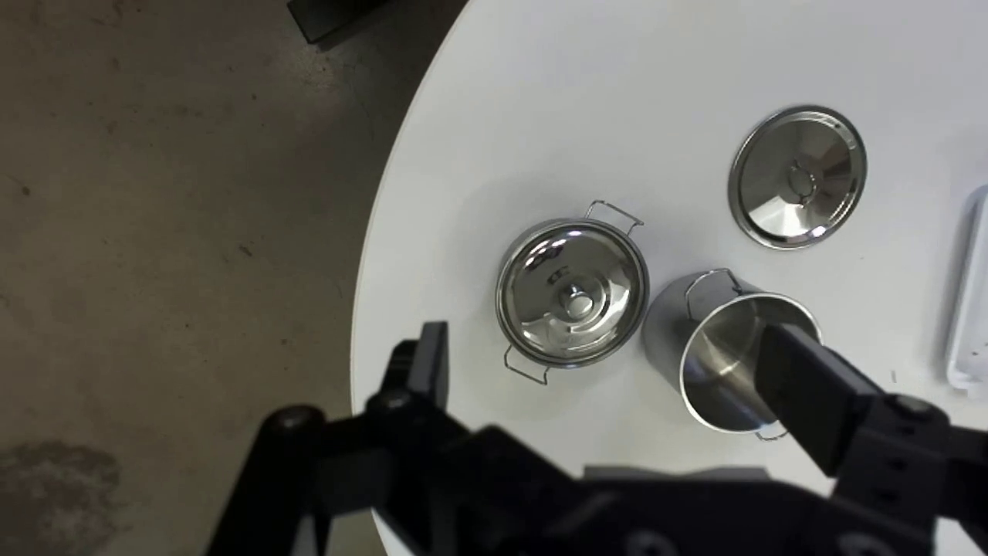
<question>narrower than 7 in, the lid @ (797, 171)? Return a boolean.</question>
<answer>true</answer>
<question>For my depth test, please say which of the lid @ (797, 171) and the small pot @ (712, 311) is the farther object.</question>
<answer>the lid</answer>
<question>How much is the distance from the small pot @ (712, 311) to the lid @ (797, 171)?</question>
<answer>13.5 cm</answer>
